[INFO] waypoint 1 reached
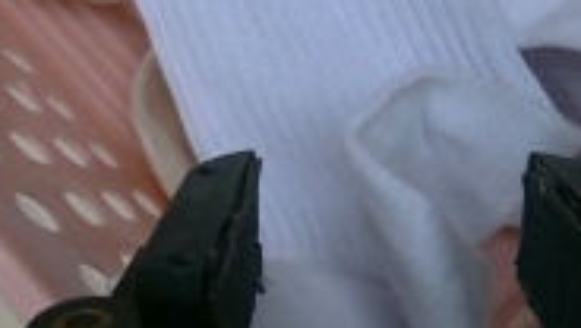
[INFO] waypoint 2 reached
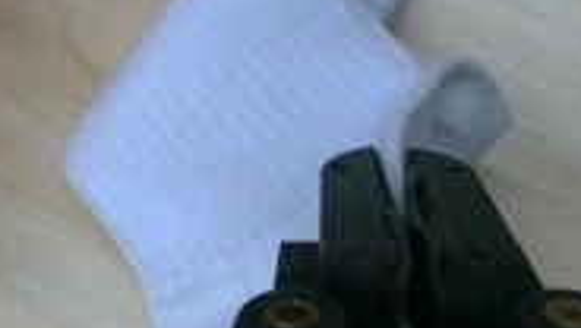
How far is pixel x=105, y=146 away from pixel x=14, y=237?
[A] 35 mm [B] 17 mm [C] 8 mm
A

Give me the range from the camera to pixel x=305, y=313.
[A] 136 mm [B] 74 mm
B

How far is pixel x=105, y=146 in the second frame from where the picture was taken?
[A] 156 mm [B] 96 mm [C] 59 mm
A

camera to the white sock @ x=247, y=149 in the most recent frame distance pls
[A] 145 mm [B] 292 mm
A

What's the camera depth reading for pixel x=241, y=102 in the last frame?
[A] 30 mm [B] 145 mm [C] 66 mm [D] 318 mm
B

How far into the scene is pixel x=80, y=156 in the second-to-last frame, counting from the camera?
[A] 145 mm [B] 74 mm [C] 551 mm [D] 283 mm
A

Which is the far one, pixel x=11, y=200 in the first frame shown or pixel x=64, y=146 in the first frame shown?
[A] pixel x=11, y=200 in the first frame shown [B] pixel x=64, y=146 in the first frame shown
B

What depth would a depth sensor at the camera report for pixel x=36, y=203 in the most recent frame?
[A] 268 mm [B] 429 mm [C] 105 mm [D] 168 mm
D

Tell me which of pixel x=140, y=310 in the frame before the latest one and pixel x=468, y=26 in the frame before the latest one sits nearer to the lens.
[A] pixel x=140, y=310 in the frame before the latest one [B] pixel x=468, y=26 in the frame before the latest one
A

